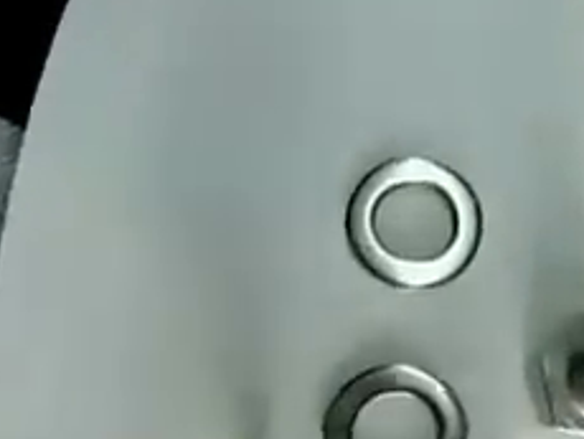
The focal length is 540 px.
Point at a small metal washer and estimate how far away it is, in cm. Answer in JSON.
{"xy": [407, 171], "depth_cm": 14.7}
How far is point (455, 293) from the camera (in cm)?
13.8
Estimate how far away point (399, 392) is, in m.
0.130
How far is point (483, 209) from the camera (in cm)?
14.5
